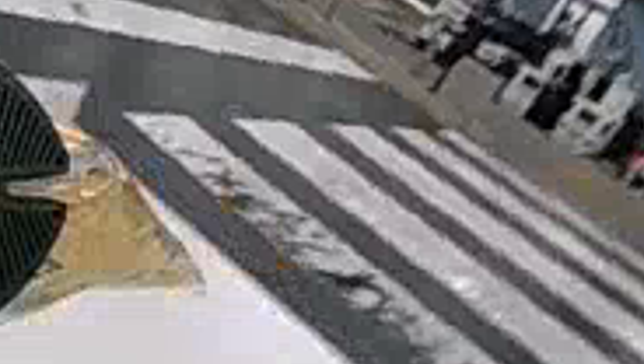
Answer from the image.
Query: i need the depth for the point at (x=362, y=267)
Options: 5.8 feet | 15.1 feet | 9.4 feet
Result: 9.4 feet
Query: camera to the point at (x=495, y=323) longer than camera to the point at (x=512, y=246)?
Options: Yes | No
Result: No
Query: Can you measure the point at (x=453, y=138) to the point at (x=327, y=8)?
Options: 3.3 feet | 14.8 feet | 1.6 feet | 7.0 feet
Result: 7.0 feet
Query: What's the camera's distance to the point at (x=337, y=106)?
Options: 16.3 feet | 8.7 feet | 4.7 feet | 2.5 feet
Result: 16.3 feet
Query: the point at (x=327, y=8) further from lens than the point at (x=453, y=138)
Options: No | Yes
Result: Yes
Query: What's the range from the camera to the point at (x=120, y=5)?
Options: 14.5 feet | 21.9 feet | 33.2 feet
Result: 14.5 feet
